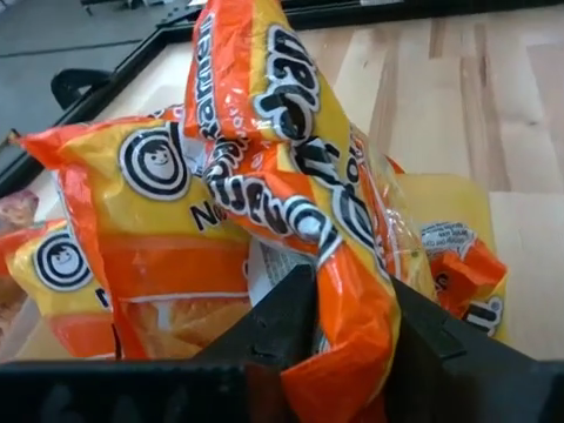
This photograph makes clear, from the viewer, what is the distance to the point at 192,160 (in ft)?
0.386

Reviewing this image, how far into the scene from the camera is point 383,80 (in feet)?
1.176

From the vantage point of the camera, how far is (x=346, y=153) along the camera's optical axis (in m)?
0.103

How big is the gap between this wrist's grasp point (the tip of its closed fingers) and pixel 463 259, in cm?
5.1

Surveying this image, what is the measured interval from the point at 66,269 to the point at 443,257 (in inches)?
5.47

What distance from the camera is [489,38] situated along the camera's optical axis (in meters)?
0.365

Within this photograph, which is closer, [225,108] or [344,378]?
[344,378]

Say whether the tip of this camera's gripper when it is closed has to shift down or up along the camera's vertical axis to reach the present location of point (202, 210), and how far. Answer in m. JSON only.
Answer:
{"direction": "up", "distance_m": 0.020}

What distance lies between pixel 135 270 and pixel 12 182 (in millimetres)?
329

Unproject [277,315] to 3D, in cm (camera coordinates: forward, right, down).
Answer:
(7.3, -0.1, 2.0)

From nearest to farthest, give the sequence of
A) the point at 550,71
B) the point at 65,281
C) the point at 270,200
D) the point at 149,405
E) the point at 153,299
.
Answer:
1. the point at 149,405
2. the point at 270,200
3. the point at 153,299
4. the point at 65,281
5. the point at 550,71

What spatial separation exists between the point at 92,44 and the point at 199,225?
380.6 cm

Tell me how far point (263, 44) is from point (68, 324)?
0.416 ft

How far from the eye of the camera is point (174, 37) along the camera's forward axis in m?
0.541

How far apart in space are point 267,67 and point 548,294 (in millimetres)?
183

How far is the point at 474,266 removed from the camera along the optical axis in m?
0.126

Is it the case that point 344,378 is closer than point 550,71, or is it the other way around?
point 344,378

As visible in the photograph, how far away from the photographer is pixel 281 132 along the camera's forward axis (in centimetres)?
9.3

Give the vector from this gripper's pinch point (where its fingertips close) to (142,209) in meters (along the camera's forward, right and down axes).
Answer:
(0.006, -0.057, -0.021)

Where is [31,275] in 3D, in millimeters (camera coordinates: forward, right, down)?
(149, -95, 24)

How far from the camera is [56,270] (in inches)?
5.82

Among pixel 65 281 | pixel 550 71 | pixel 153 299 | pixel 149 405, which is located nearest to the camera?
pixel 149 405

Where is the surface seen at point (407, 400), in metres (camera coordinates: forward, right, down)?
(0.068, 0.023, 0.034)

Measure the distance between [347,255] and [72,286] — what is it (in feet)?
0.388

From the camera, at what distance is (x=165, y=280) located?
117 millimetres

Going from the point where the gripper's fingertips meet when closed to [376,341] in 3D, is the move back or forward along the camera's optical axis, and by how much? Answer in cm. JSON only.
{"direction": "back", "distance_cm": 3.9}
